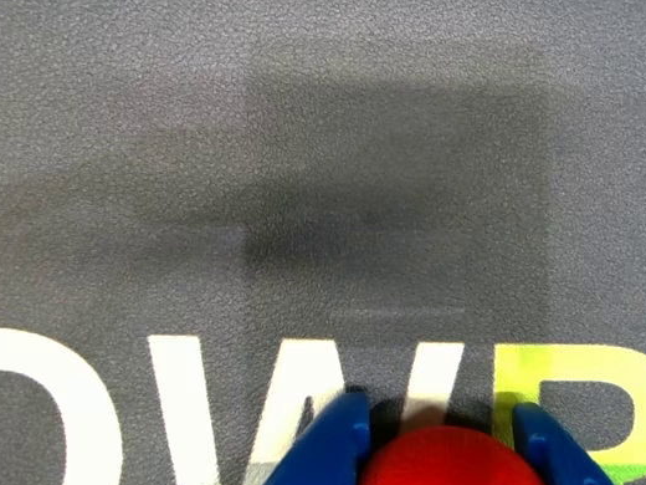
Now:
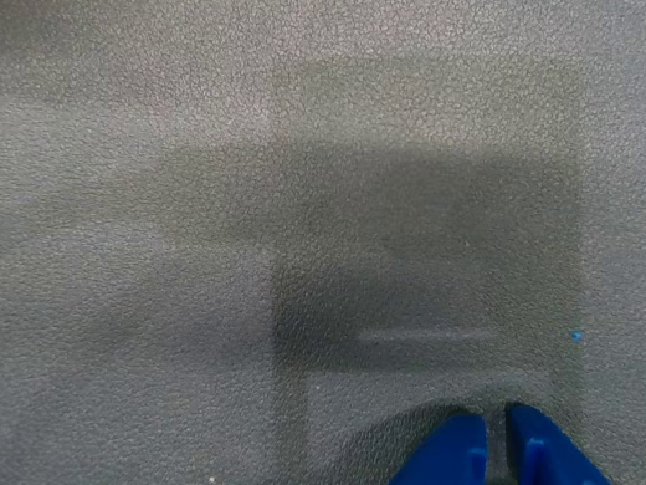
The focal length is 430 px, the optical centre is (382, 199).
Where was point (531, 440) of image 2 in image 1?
on the gripper
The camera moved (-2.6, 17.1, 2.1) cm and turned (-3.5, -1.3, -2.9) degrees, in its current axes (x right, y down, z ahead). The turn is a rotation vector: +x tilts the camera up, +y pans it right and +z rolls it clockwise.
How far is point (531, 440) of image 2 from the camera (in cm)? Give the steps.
Match in image 1: it moves with the camera, so can't triangulate
Depth: about 5.7 cm
